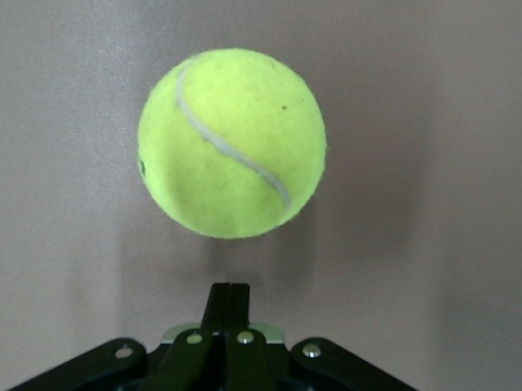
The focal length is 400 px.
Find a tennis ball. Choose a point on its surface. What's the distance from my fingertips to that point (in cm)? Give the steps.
Where the fingertips would meet: pixel (229, 306), depth ≈ 16.4 cm
Tennis ball: pixel (234, 144), depth ≈ 12.1 cm
Ahead = object depth - fingertip depth = 12.1 - 16.4 = -4.3 cm
Right of the fingertips ≈ 0.4 cm
Down from the fingertips ≈ -6.5 cm
Distance = sqrt(ahead^2 + right^2 + down^2) = sqrt((-4.3)^2 + 0.4^2 + (-6.5)^2) = 7.8 cm
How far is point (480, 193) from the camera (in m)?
0.18
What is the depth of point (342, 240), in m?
0.18
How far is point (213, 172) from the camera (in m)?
0.12
